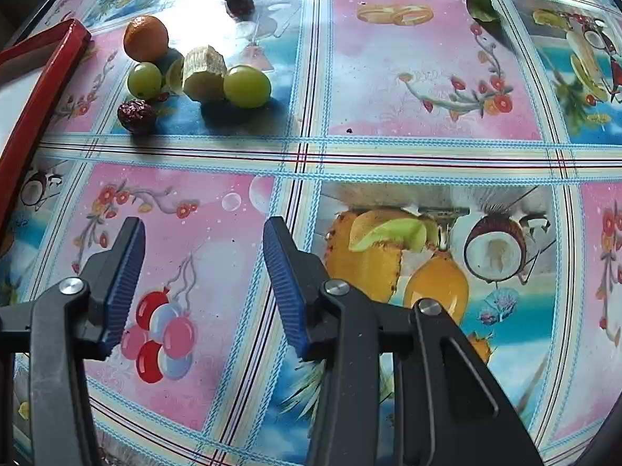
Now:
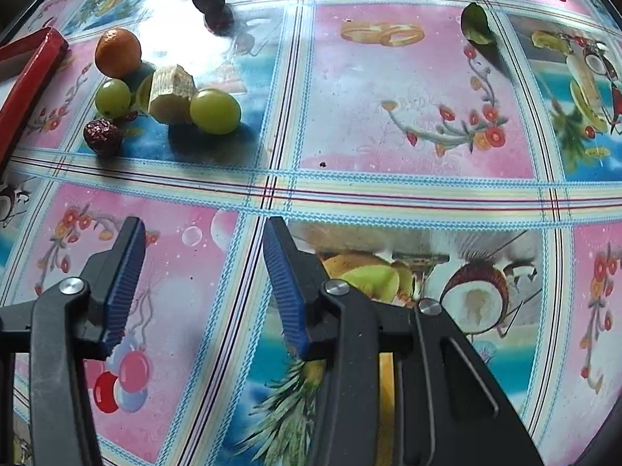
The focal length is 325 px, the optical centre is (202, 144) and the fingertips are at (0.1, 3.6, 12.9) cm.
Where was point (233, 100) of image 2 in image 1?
[264, 76]
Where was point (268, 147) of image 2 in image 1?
[298, 117]
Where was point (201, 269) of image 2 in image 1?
[243, 232]
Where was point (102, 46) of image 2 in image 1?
[131, 32]
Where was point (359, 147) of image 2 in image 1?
[381, 114]
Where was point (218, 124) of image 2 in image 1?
[250, 98]
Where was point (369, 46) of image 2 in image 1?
[383, 26]
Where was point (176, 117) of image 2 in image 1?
[209, 94]
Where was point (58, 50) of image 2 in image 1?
[81, 41]
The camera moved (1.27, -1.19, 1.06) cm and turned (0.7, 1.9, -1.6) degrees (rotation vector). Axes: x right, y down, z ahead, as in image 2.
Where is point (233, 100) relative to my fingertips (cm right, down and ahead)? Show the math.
In image 1: (264, 76)
Lens distortion: small
Corrected for the turn = (264, 76) rotated by (-0.7, -1.9, 1.6) degrees = (255, 82)
Disparity in x = 255 - 233 = 22 px
Pixels from centre = 255 - 202 = 53 px
Depth = (focal length · move right - pixels from centre · move ahead) / disparity = (325 · 1.27 - 53 · 1.06) / 22 = (412.75 - 56.18) / 22 = 356.57 / 22 = 16.2 cm
Right of the camera = (x - centre x) · depth / focal length = (233 - 202) · 16.2 / 325 = 1.5 cm
Down from the camera = (y - centre y) · depth / focal length = (100 - 144) · 16.2 / 325 = -2.2 cm
From the fingertips = (right, down, depth) - fingertips = (1.5, -2.2, 16.2) - (0.1, 3.6, 12.9) = (1.4, -5.8, 3.3) cm
Between the fingers? no
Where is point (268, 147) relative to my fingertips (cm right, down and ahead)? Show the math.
In image 1: (298, 117)
Lens distortion: small
Corrected for the turn = (298, 117) rotated by (-0.7, -1.9, 1.6) degrees = (287, 124)
Disparity in y = 124 - 147 = -23 px
Pixels from centre = 124 - 144 = -20 px
Depth = (focal length · move down - pixels from centre · move ahead) / disparity = (325 · (-1.19) - (-20) · 1.06) / (-23) = (-386.75 - (-21.2)) / (-23) = -365.55 / (-23) = 15.9 cm
Right of the camera = (x - centre x) · depth / focal length = (268 - 202) · 15.9 / 325 = 3.2 cm
Down from the camera = (y - centre y) · depth / focal length = (147 - 144) · 15.9 / 325 = 0.1 cm
From the fingertips = (right, down, depth) - fingertips = (3.2, 0.1, 15.9) - (0.1, 3.6, 12.9) = (3.1, -3.5, 3.0) cm
Between the fingers? no
